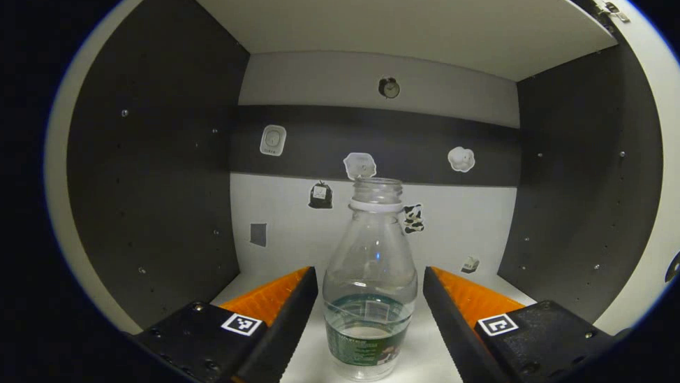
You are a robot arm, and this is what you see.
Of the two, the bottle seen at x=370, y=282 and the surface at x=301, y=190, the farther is the surface at x=301, y=190.
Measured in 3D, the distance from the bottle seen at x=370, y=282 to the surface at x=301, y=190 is 21.4cm.
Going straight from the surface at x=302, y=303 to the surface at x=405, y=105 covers 30.2cm.
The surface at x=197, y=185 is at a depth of 23.8cm.
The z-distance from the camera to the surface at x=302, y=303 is 12.4cm.
